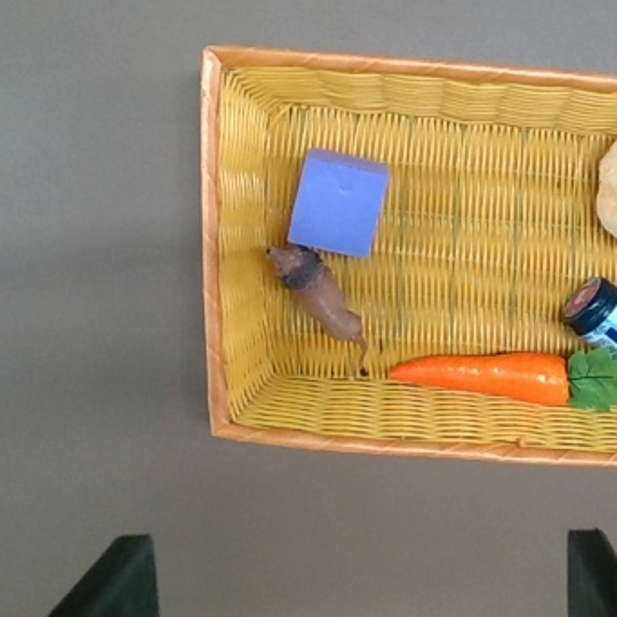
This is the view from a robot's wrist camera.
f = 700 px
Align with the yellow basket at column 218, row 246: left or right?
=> left
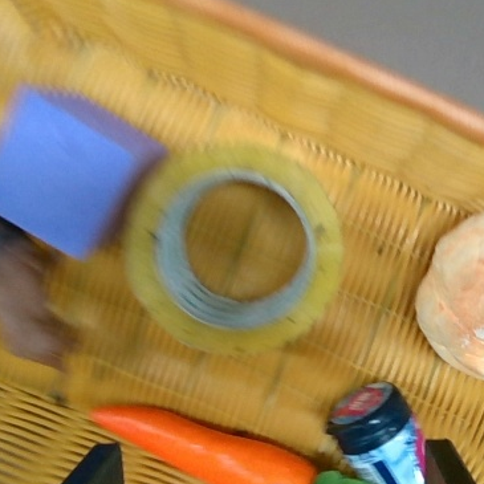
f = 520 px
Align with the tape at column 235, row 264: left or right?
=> left
